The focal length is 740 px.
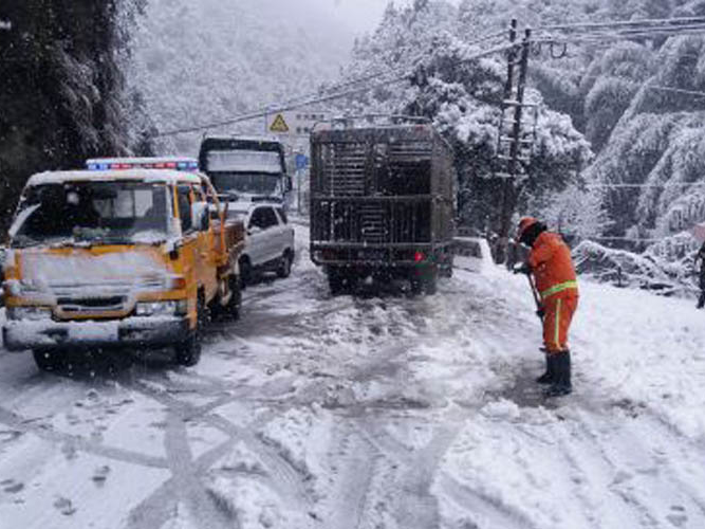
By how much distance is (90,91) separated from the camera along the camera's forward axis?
18589mm

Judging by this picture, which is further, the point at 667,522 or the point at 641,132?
the point at 641,132

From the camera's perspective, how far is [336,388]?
7.67 m

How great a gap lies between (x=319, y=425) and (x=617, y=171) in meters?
31.6

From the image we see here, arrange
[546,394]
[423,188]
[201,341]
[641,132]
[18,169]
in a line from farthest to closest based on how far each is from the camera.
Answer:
[641,132] > [18,169] > [423,188] > [201,341] > [546,394]

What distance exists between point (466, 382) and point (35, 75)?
13667mm

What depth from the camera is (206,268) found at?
30.3 feet

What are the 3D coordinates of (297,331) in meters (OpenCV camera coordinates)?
(-0.81, 0.98, 10.79)

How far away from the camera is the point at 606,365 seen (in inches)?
345

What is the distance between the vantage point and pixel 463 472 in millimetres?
5337

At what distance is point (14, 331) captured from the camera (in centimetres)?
744

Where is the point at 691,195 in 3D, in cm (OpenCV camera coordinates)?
(1273, -260, 2784)

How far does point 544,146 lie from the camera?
27298 mm

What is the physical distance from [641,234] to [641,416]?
1135 inches

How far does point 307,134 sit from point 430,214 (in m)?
43.3

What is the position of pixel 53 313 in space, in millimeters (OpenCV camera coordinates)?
(-3051, 501, 7466)

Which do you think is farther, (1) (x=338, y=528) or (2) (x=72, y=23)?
(2) (x=72, y=23)

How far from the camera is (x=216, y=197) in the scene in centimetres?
1038

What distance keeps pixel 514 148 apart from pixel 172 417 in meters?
18.8

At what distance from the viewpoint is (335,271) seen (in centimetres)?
1453

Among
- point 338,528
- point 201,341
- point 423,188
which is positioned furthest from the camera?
point 423,188

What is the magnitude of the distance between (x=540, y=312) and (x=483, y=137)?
19.9 m

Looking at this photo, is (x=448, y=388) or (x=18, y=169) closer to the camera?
(x=448, y=388)
